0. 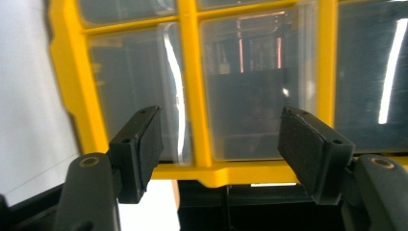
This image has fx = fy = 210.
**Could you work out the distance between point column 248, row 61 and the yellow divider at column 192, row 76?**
1.7 inches

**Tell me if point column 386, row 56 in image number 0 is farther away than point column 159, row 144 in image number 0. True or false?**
True

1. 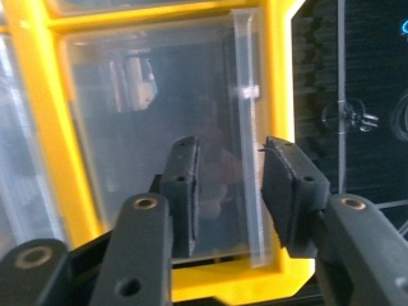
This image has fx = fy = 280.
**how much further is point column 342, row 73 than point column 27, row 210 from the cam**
71.5 inches

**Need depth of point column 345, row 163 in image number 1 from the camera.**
82.8 inches

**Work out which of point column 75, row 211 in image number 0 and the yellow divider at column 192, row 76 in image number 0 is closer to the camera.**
Point column 75, row 211 in image number 0

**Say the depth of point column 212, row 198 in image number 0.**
51.3 inches

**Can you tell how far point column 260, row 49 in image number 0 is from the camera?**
6.0 inches

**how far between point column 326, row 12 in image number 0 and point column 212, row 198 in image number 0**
51.4 inches

